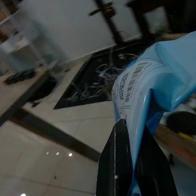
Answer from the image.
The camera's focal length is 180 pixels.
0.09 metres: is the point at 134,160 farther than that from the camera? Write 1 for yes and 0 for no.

0

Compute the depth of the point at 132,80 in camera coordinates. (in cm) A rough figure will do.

The point at 132,80 sits about 12 centimetres away.

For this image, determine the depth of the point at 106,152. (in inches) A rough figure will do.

That's 3 inches.

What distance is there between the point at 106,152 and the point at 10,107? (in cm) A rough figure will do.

They're about 52 centimetres apart.

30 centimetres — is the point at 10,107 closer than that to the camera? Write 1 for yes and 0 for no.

0

